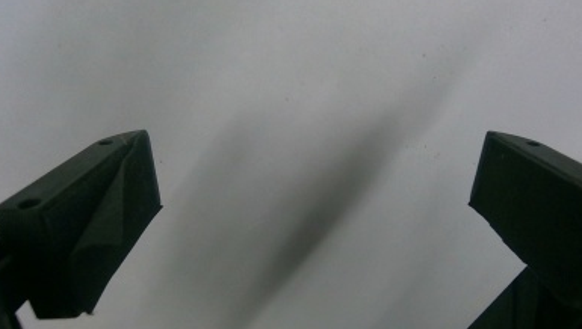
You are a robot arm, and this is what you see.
From the lens, the point at column 153, row 36 is about 11.0 centimetres away.
In the real scene, the point at column 153, row 36 and the point at column 111, row 175 are separated by 6.1 centimetres, point to point.
The point at column 408, row 18 lies at a distance from the point at column 265, row 275 of about 11.3 centimetres.
In the real scene, the point at column 180, row 147 and the point at column 499, row 86 are separated by 12.2 centimetres, point to point.
In camera coordinates, the point at column 111, row 175 has a depth of 6.9 centimetres.
The nearer to the camera, of the point at column 408, row 18 and the point at column 265, row 275, is the point at column 408, row 18.
The distance between the lens and the point at column 180, row 147 is 12.1 centimetres.
In camera coordinates, the point at column 499, row 86 has a depth of 12.2 centimetres.
